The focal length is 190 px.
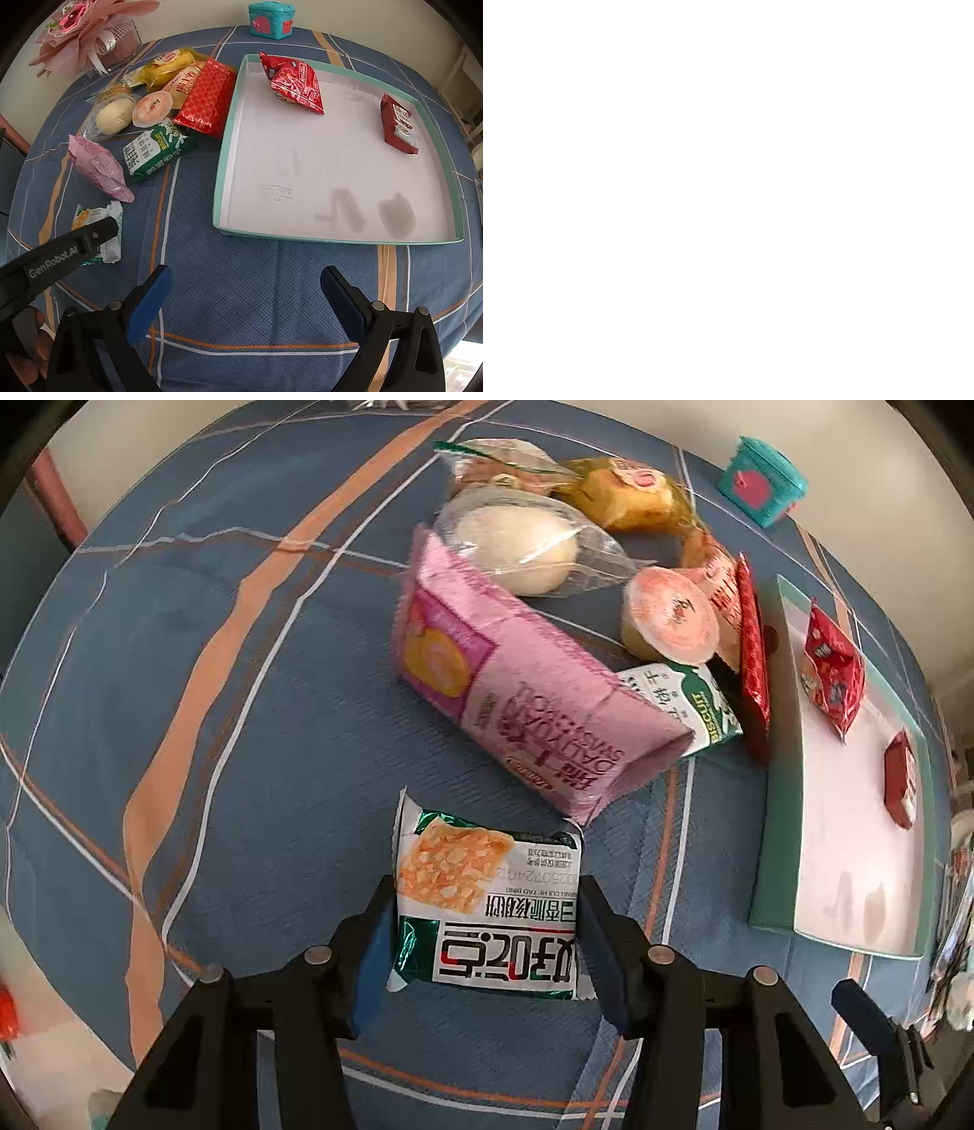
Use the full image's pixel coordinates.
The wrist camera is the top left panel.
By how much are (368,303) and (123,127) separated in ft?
0.912

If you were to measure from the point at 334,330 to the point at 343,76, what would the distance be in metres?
0.300

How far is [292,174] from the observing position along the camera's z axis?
0.511ft

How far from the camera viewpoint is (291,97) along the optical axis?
0.151 metres

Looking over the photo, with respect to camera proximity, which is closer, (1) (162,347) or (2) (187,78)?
(1) (162,347)

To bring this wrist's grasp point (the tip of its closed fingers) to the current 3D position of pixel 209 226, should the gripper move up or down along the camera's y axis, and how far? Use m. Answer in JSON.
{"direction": "up", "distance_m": 0.025}

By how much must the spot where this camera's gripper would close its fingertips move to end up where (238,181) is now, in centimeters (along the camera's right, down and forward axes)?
(-0.7, -6.3, 2.7)

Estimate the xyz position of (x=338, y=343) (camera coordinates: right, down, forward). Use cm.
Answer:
(7.9, 11.1, 11.1)

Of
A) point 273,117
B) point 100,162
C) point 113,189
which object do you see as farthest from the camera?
point 273,117

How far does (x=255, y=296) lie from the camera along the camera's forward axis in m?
0.130

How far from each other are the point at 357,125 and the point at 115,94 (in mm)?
302

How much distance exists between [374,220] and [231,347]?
6.48 inches

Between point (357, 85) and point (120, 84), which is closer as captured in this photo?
point (120, 84)

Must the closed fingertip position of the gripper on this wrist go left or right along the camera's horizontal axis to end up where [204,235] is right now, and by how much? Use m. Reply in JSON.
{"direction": "left", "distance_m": 0.033}

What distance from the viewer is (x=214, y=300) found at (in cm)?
13.0

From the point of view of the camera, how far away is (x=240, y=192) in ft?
0.504

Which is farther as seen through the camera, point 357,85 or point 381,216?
point 357,85

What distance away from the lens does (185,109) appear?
0.140 metres

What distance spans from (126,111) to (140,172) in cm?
9.7

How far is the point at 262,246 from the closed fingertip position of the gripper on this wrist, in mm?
20

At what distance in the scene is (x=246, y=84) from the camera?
19.2 cm

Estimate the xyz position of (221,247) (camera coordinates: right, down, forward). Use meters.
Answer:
(-0.018, 0.027, 0.143)

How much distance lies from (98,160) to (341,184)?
20.8 cm

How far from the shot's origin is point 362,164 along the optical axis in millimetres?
155

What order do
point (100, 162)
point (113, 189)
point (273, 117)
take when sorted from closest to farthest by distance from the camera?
point (100, 162) → point (113, 189) → point (273, 117)

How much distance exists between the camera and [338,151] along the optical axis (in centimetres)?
16.0

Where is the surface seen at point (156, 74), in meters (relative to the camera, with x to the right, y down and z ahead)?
(-0.121, -0.189, 0.180)
